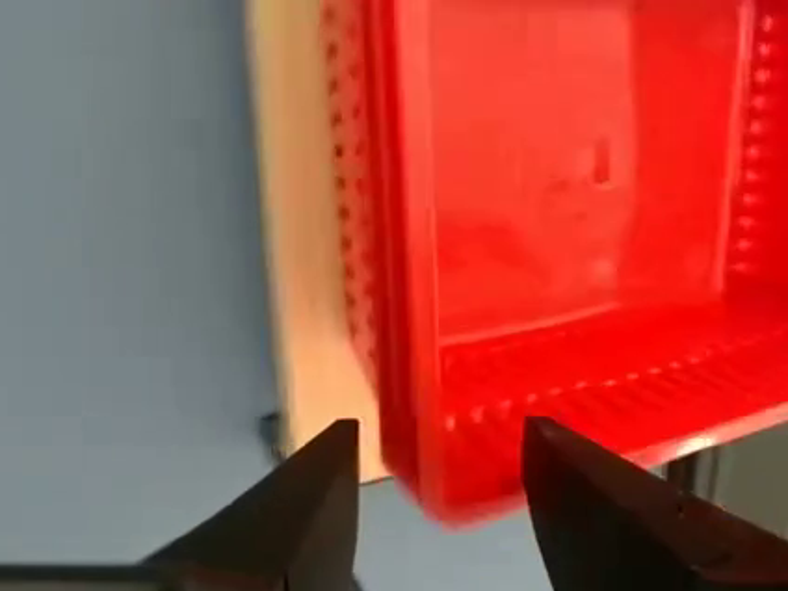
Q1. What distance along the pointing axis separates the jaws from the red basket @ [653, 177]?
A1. 11 centimetres

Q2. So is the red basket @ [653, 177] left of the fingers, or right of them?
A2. Right

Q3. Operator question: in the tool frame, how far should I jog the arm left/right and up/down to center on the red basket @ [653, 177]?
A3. 8 centimetres right; 4 centimetres up

